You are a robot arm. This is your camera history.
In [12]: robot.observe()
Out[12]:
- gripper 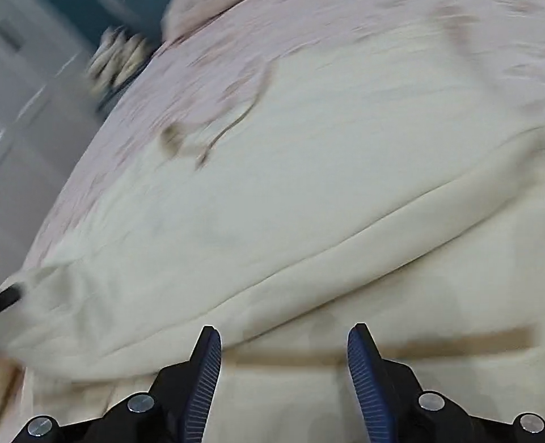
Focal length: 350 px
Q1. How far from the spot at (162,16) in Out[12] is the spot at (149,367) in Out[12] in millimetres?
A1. 1704 mm

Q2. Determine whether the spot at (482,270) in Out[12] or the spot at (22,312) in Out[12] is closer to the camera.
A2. the spot at (482,270) in Out[12]

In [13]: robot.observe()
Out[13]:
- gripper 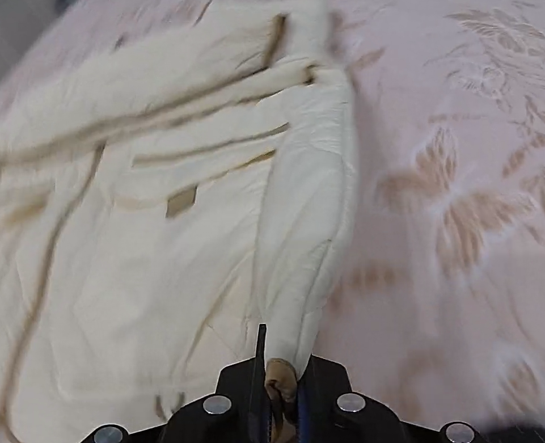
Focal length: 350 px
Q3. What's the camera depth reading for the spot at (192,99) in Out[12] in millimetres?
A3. 567 mm

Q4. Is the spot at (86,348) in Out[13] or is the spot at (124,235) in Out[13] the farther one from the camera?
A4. the spot at (124,235) in Out[13]

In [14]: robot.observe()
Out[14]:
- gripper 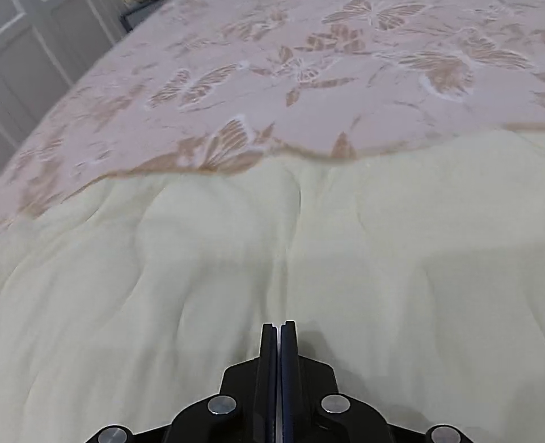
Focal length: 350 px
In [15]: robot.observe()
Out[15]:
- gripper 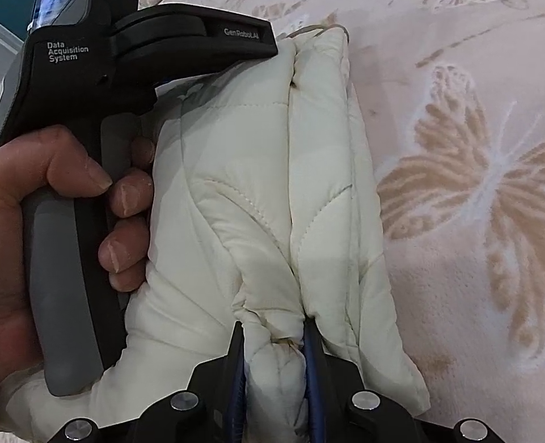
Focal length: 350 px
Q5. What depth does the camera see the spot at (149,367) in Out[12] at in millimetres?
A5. 198 mm

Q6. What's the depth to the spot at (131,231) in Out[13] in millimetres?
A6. 246 mm

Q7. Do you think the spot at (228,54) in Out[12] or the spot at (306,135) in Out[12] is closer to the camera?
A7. the spot at (306,135) in Out[12]

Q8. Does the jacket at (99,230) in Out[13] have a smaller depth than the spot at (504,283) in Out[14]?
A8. no

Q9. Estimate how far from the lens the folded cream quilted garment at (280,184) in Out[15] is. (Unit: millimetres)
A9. 130 mm

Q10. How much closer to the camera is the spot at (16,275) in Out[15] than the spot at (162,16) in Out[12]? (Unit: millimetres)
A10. 1323 mm

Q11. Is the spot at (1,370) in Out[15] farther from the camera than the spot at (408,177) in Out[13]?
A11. no

